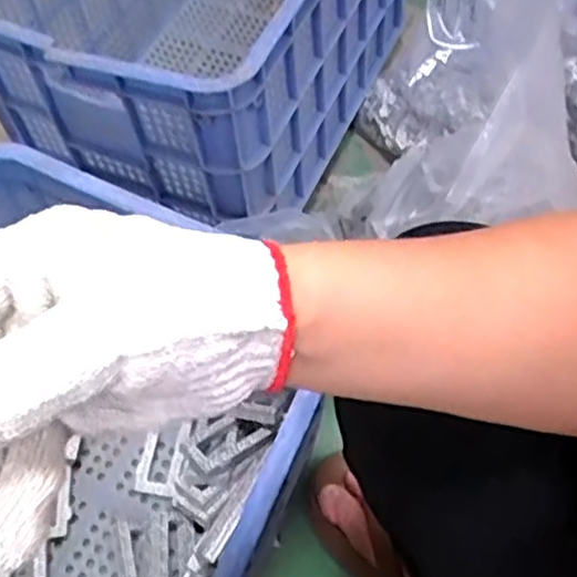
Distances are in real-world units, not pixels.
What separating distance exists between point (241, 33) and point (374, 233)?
0.45m

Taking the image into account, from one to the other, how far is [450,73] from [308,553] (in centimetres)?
60.8

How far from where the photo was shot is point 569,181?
2.531ft

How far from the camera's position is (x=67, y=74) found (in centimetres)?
67.2

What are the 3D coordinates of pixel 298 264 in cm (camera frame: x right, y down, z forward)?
(0.4, -0.9, 26.1)

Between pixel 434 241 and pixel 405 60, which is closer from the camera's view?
pixel 434 241

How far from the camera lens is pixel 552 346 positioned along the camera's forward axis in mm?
278

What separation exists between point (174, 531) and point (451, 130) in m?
0.58

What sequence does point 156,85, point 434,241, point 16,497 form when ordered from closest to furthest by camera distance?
point 16,497 < point 434,241 < point 156,85

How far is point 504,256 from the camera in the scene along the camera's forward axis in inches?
11.58

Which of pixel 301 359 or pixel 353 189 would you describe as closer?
pixel 301 359

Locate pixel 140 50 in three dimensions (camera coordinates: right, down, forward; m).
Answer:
(-0.208, -0.335, 1.025)

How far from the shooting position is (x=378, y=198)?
840mm

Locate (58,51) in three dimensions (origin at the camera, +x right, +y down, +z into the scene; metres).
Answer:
(-0.201, -0.208, 0.640)

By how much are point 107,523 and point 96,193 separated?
0.34 metres

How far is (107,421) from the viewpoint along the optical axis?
0.856 feet

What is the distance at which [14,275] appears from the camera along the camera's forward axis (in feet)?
0.78

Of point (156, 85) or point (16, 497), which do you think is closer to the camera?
point (16, 497)

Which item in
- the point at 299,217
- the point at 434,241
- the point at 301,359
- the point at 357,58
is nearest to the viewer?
the point at 301,359

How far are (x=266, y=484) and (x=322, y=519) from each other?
0.26 m

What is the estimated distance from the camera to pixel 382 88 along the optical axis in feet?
3.22

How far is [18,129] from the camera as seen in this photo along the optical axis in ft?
2.66

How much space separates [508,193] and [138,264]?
1.722 feet
